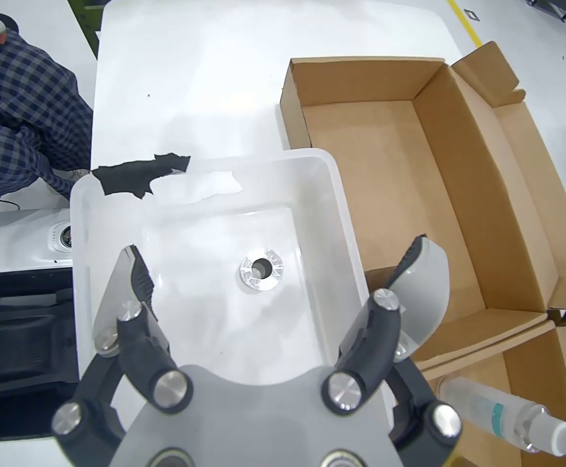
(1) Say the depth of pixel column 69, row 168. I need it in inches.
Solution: around 21.7 in
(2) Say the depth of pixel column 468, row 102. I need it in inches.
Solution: around 10.9 in
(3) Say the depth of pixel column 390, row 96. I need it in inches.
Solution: around 12.8 in
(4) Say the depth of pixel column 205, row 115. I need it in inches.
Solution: around 11.2 in
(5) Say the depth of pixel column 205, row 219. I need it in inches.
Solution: around 9.9 in
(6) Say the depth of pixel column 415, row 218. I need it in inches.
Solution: around 11.8 in
